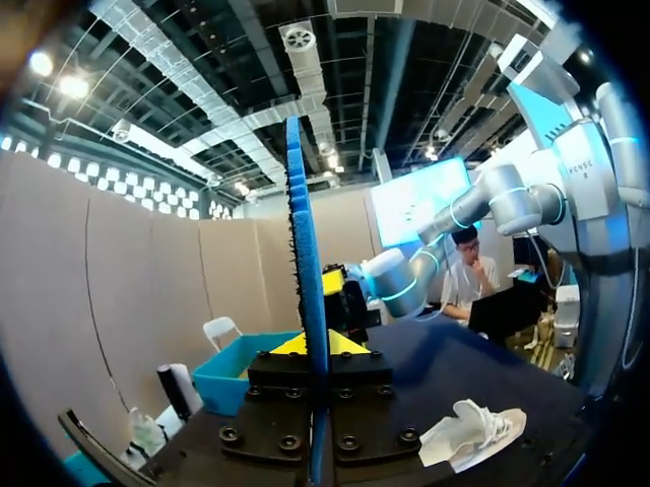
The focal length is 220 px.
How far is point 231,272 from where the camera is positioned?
2531 mm

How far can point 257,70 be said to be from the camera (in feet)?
10.874

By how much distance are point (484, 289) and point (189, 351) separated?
2623 mm

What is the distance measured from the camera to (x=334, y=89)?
4.296m

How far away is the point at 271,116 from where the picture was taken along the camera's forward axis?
4329 millimetres

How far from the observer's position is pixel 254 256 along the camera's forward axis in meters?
2.827

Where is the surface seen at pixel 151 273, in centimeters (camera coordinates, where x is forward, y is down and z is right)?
(144.0, 22.2, -150.8)

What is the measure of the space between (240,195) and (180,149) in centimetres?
332.8

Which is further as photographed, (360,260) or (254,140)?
(254,140)

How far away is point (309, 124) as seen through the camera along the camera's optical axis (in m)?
5.296

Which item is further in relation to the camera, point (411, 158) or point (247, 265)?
point (411, 158)

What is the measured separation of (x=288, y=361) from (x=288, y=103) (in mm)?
5260

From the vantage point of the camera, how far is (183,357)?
1541 millimetres

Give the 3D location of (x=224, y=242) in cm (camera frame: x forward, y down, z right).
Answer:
(252.4, -6.7, -124.3)

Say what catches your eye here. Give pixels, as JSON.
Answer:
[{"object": "insole", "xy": [306, 245]}]

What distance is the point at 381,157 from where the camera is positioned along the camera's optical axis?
648.4 centimetres

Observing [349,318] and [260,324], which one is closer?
[349,318]

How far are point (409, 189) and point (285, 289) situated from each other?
190.6 centimetres
